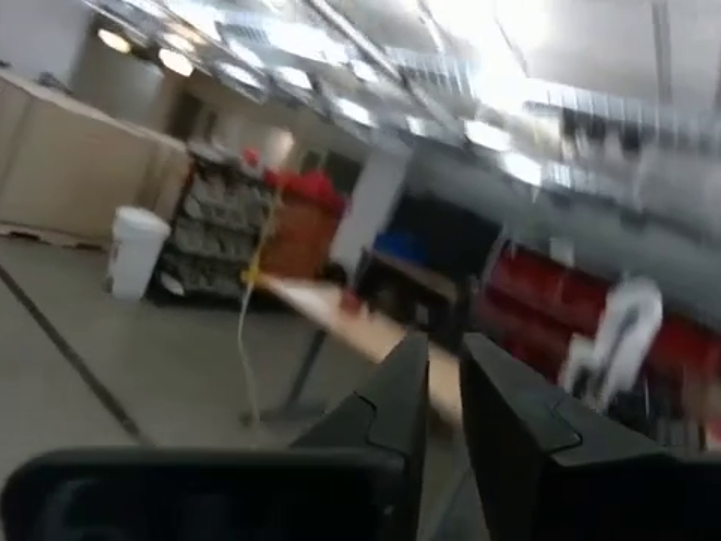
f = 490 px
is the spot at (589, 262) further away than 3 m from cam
yes
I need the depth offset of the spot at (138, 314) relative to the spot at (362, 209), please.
-1.64 m
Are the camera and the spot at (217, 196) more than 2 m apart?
yes
